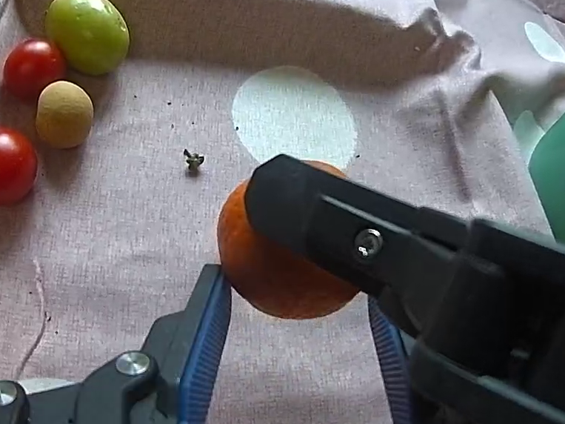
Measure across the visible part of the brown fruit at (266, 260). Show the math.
Actual span ≈ 3.6 cm
Edge pixels: (219, 214), (322, 315)
Apparent span = √((322 − 219)² + (315 − 214)²) = 144 px
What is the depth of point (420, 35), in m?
0.266
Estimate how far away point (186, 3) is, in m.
0.216
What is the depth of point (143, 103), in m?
0.200
